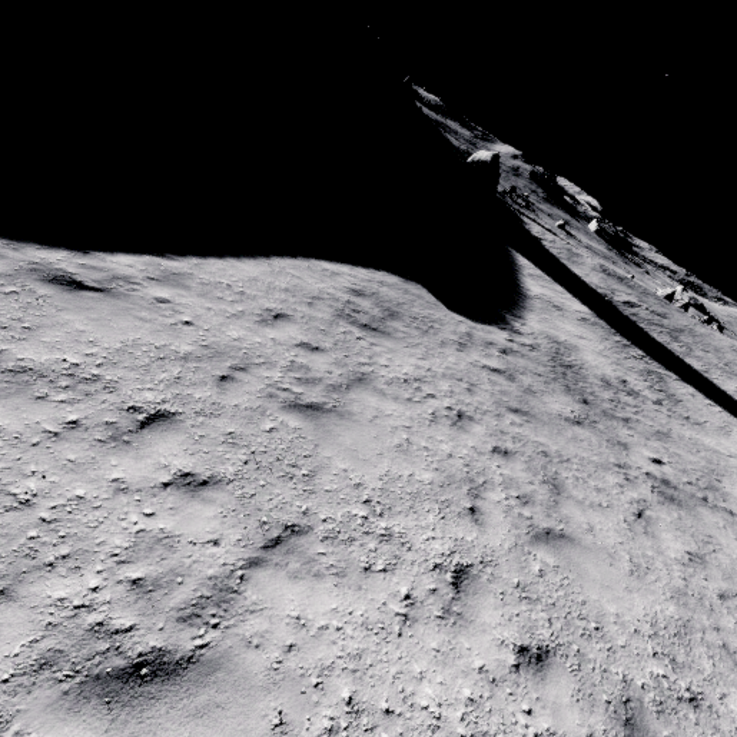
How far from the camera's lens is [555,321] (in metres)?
22.7

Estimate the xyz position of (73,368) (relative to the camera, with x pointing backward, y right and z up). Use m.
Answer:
(-5.63, -3.70, 0.00)

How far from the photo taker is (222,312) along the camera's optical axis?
828 cm

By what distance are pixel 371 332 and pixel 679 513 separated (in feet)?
25.9

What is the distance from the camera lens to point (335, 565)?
494 centimetres

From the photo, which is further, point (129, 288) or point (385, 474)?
point (129, 288)

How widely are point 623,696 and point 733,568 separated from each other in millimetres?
5892

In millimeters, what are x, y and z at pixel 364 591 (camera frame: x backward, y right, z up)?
(-4819, -49, -2333)

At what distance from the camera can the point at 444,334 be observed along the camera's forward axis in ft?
42.8

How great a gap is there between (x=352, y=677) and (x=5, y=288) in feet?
21.8

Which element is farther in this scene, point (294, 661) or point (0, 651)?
point (294, 661)

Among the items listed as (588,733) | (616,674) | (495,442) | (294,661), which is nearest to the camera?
(294,661)

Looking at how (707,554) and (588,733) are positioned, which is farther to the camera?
(707,554)

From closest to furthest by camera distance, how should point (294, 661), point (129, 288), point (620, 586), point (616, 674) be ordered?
point (294, 661)
point (616, 674)
point (620, 586)
point (129, 288)

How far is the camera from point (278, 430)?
6333 mm

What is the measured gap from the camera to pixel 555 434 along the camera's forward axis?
10.8m

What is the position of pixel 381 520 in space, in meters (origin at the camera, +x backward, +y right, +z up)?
(-5.81, 0.16, -1.91)

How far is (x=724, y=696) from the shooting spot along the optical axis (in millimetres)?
5977

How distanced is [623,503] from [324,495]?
6.88 metres

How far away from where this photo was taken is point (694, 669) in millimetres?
6141

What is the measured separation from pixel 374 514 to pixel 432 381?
4.61 metres

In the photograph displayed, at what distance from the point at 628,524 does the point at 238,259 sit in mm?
9809

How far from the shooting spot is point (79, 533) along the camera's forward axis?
4.07 m
